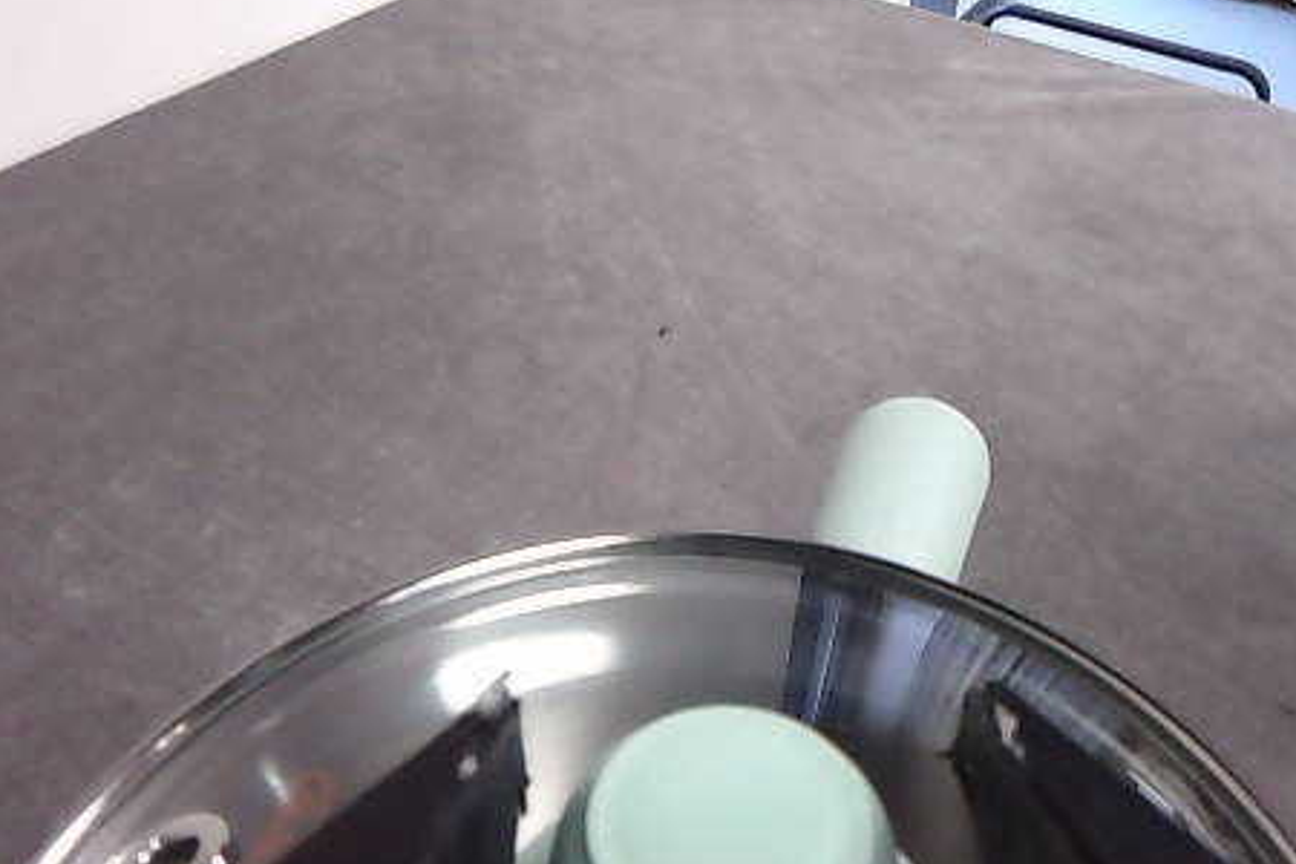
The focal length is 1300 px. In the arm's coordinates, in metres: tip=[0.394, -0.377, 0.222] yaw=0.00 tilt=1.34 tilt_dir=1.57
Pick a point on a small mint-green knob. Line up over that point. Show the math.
Small mint-green knob: at (732, 862)
Spot straight below the gripper: (757, 730)
Gap right in the image ≈ -0.002 m
Gap up in the image ≈ -0.013 m
Image right, in the arm's axes = (cos(yaw), sin(yaw)) = (cos(0.00), sin(0.00)) = (1.000, 0.000)
Image up, in the arm's axes = (-sin(yaw), cos(yaw)) = (0.000, 1.000)
Move = gap right · image right + gap up · image up = -0.002 · (1.000, 0.000) + (-0.013) · (0.000, 1.000) = (-0.002, -0.013) m
Target = tip + move = (0.394, -0.377) + (-0.002, -0.013) = (0.392, -0.390) m
Distance to move = √((-0.002)² + (-0.013)²) = 0.013 m
Lined up already (within 0.02 m)? 0.013 < 0.02, so yes
